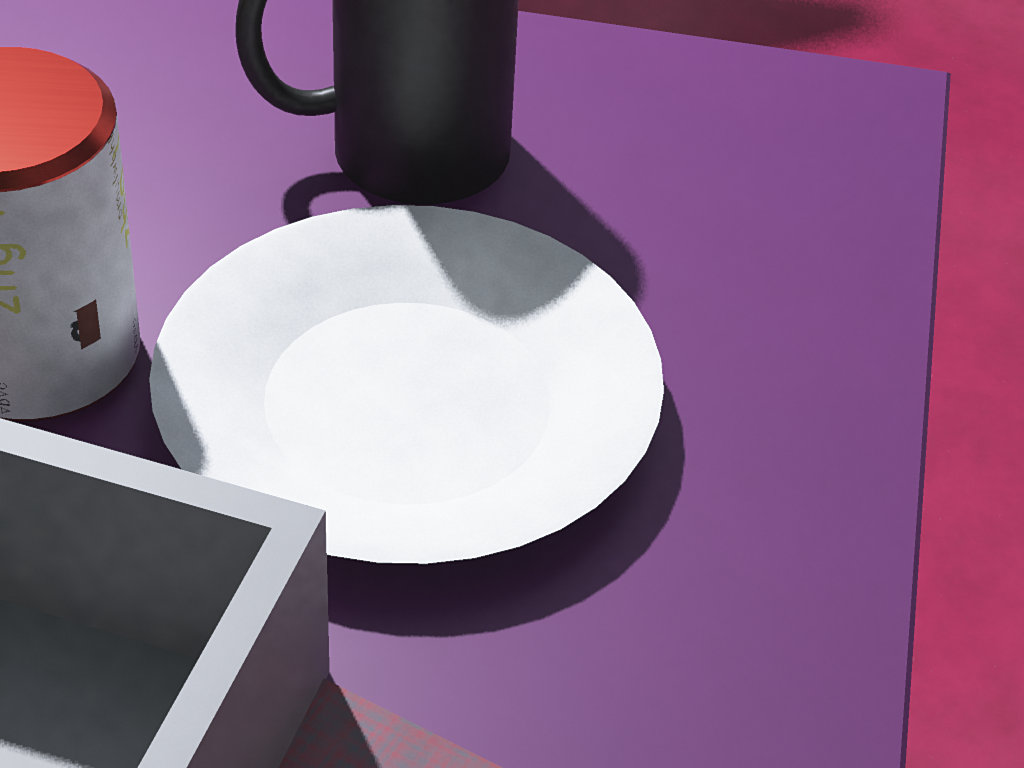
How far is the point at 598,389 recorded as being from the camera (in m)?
0.760

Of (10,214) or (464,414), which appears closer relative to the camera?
(10,214)

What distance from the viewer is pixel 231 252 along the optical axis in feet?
2.598

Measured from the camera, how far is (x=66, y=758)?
0.649 metres

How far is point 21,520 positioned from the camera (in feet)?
2.163

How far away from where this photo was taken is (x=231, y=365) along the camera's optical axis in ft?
2.501

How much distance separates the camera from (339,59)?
82.2cm

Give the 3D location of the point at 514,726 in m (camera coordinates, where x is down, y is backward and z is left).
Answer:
(0.105, -0.669, -0.001)

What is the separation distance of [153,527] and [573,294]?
0.210 meters

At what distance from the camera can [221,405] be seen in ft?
2.450

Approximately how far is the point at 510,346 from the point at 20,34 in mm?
277

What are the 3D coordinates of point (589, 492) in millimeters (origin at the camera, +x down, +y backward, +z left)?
(36, -716, -25)

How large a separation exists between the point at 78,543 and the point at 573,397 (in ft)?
0.622

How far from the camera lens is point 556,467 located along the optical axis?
734 millimetres

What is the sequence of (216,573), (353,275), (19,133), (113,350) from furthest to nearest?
(353,275) > (113,350) > (19,133) > (216,573)

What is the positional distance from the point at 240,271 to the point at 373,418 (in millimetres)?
80
